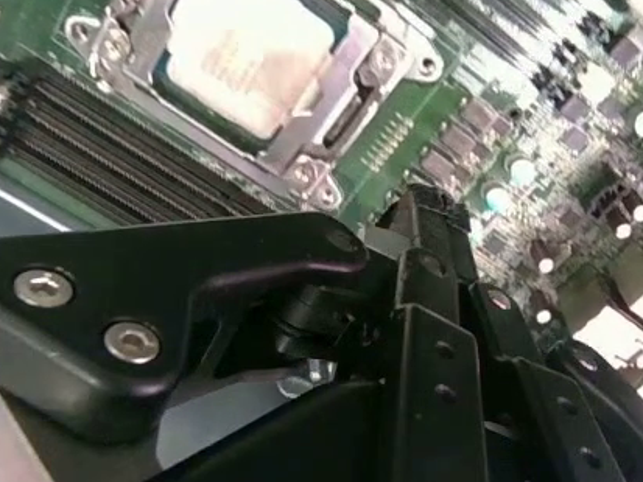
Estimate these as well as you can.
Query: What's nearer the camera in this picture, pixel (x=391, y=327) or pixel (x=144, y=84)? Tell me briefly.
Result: Pixel (x=391, y=327) sits closer.
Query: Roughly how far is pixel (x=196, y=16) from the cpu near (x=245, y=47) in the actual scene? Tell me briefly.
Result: About 16 mm, straight-line.
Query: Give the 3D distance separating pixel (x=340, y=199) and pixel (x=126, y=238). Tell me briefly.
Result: My estimate is 135 mm.
